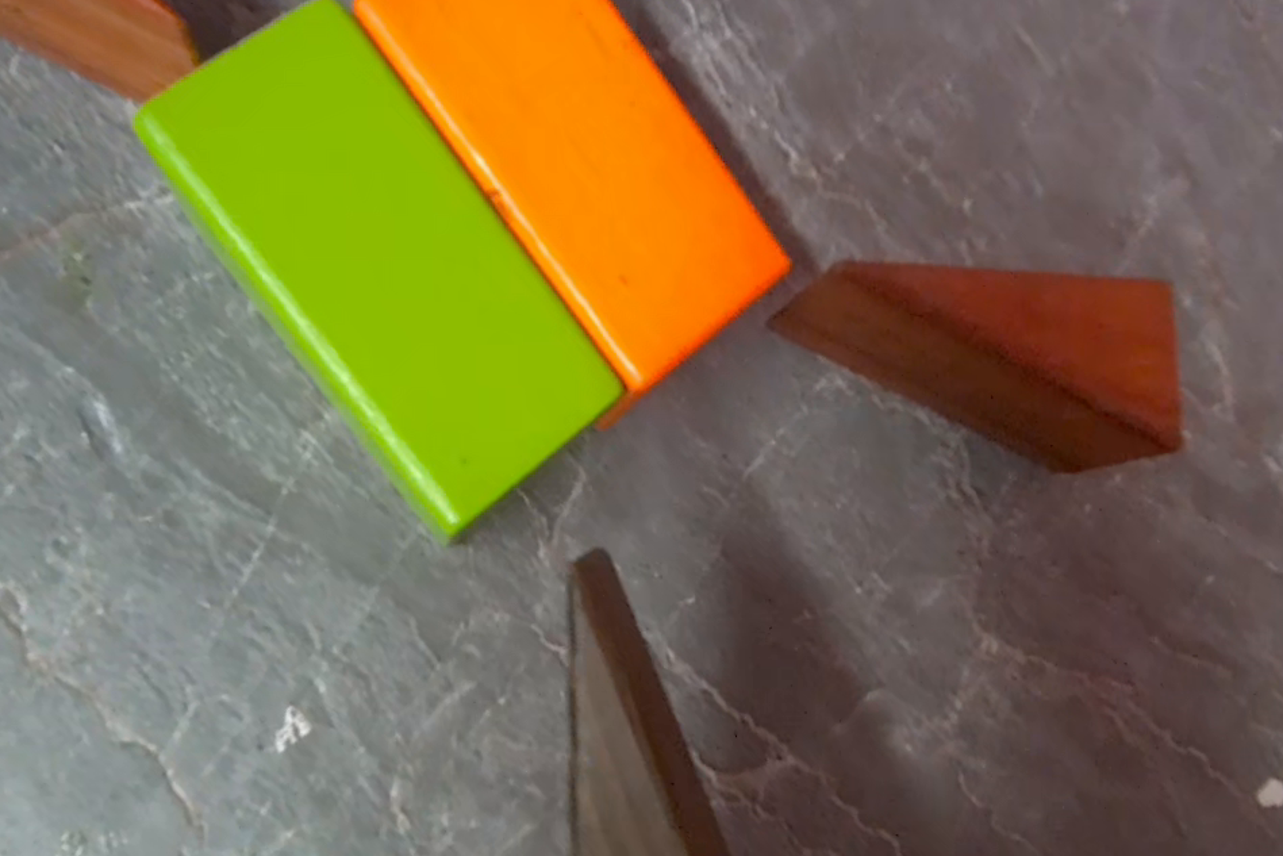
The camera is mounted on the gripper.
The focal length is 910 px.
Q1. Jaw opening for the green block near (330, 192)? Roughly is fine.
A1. about 0.03 m

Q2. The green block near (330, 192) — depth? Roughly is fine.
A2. about 0.11 m

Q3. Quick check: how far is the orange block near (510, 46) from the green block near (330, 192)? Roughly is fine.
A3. about 0.03 m

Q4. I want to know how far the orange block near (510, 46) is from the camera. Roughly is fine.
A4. about 0.12 m

